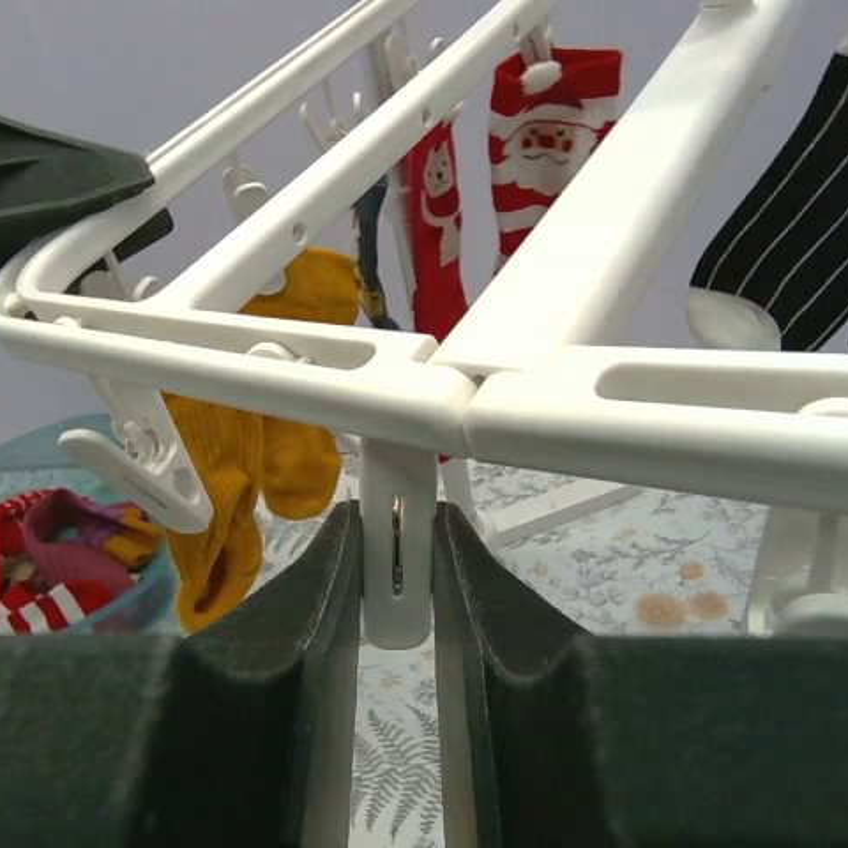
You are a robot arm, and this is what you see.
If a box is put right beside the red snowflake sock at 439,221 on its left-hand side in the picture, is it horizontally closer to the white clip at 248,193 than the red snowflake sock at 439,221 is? yes
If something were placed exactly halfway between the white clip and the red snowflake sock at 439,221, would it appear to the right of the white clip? yes
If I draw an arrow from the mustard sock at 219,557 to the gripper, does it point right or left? right
